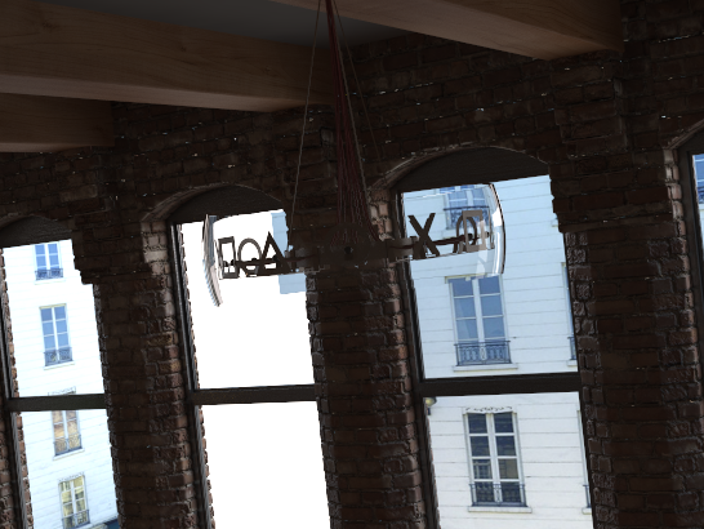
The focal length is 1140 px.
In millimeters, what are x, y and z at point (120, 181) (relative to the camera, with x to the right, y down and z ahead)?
(-1255, -455, 6353)

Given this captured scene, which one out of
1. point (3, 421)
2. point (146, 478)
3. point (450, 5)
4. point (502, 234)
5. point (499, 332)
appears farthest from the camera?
point (3, 421)

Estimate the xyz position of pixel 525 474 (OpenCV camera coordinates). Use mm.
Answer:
(821, 991, 5375)

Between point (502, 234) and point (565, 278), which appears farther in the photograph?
point (565, 278)

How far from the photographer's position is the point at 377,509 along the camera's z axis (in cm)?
564

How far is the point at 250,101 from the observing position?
5.11m

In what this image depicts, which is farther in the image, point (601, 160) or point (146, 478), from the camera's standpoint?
point (146, 478)

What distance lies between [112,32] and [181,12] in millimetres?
270

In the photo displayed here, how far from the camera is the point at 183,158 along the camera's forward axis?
6.10 metres

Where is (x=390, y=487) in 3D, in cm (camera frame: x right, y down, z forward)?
(19, 109, 561)

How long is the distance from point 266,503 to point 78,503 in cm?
141

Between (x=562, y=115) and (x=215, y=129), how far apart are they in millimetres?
2009

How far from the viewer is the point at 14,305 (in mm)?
7217

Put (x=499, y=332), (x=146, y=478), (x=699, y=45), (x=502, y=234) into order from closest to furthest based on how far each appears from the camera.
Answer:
(x=502, y=234) → (x=699, y=45) → (x=499, y=332) → (x=146, y=478)

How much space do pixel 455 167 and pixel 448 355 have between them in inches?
36.3

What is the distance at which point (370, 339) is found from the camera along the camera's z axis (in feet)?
18.4

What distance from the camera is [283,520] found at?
6181 mm

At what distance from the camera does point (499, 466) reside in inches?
214

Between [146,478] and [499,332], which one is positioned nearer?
[499,332]

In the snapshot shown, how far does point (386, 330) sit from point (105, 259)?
178 centimetres

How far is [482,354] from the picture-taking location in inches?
216

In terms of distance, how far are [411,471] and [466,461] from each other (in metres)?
0.27

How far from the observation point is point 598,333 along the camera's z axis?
4940 millimetres
